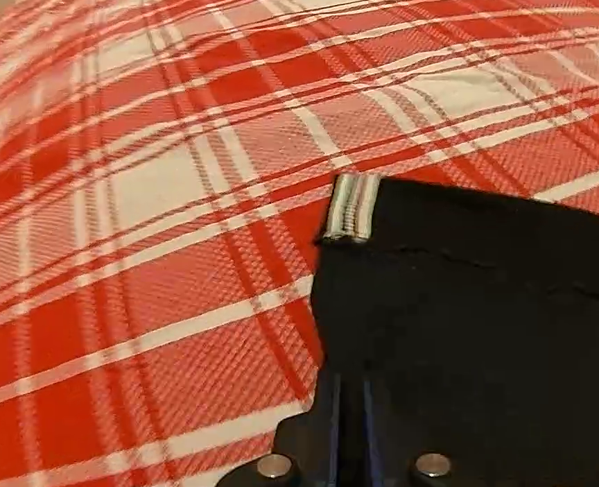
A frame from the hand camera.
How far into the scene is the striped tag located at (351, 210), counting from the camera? 156 millimeters
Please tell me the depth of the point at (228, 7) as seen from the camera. 293 millimeters
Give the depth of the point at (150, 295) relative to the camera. 153 millimeters
